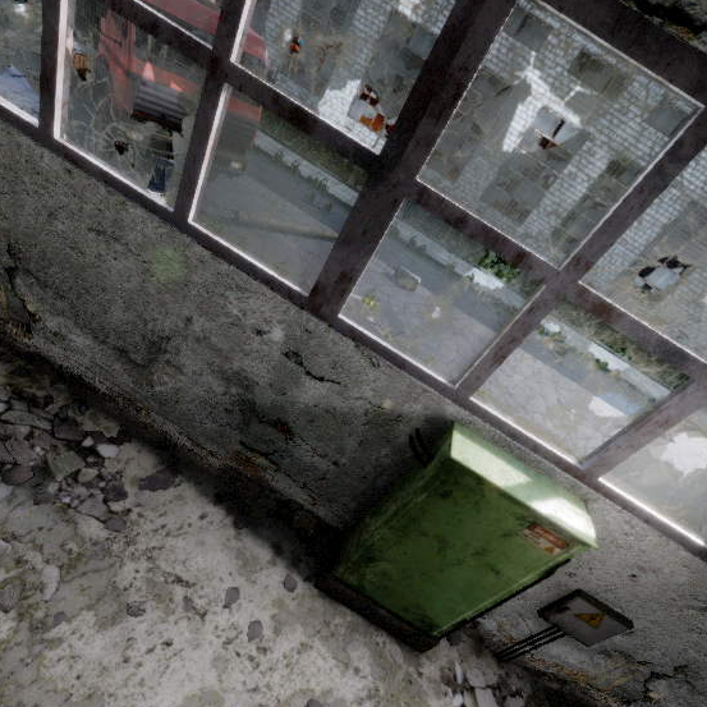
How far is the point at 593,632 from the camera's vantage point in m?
4.15

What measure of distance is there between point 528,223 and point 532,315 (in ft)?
78.5

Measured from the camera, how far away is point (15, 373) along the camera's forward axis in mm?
4552

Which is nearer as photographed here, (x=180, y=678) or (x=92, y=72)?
(x=180, y=678)

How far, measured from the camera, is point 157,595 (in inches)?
142

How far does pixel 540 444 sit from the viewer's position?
3486mm

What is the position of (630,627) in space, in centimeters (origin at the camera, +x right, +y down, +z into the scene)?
(273, 270, 398)

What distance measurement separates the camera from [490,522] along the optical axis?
334cm

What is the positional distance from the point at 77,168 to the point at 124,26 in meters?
7.67

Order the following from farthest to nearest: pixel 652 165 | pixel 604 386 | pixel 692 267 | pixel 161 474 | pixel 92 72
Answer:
pixel 692 267 > pixel 604 386 > pixel 92 72 > pixel 161 474 > pixel 652 165

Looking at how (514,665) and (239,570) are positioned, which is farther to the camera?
(514,665)

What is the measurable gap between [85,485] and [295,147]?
750 inches

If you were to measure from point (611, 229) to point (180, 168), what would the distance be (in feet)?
29.2

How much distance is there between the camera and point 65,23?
3052 millimetres

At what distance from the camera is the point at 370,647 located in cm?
418

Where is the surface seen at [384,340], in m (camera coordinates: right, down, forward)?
(0.26, -0.10, 3.52)

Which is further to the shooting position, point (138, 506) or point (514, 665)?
point (514, 665)

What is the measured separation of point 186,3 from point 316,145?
1439cm

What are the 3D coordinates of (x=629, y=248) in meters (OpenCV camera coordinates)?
(15.20, -5.71, 23.45)

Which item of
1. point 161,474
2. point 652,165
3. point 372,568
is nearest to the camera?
point 652,165

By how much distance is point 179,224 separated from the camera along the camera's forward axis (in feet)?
11.4

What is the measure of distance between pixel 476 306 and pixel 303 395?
1250cm

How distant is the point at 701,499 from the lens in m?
11.7
